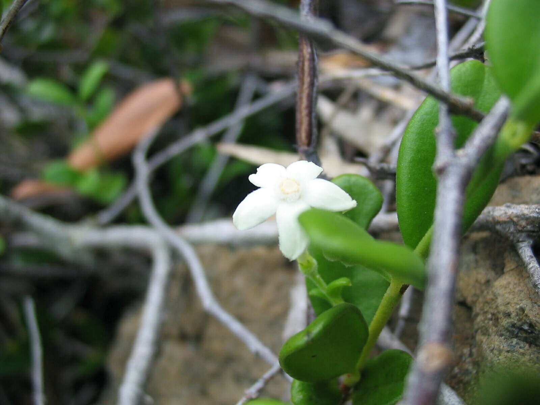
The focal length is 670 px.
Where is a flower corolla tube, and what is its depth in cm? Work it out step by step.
Location: (289, 201)
Endpoints: (233, 216), (341, 188)
Size in the image = √((341 - 233)² + (216 - 188)²) = 112 px
Physical size ≈ 1.4 cm
Depth = focal length × physical size / size in the image = 670 × 1.4 / 112 = 8.4 cm
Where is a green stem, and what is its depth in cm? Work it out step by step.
Location: (378, 325)
Endpoints: (349, 386), (399, 280)
Size in the image = √((399 - 349)² + (386 - 280)²) = 117 px
Physical size ≈ 1.5 cm
Depth = focal length × physical size / size in the image = 670 × 1.5 / 117 = 8.6 cm
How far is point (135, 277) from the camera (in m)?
0.194
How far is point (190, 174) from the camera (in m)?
0.197
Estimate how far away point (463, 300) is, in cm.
10.5
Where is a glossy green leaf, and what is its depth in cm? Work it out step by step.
Location: (425, 154)
Endpoints: (405, 243), (477, 62)
Size in the image = √((477 - 405)² + (243 - 62)²) = 195 px
Physical size ≈ 2.5 cm
Depth = focal length × physical size / size in the image = 670 × 2.5 / 195 = 8.6 cm
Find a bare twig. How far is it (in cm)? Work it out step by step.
Location: (191, 258)
Endpoints: (133, 157), (272, 364)
Size in the image = √((272 - 133)² + (364 - 157)²) = 249 px
Physical size ≈ 5.3 cm
Depth = focal length × physical size / size in the image = 670 × 5.3 / 249 = 14.3 cm
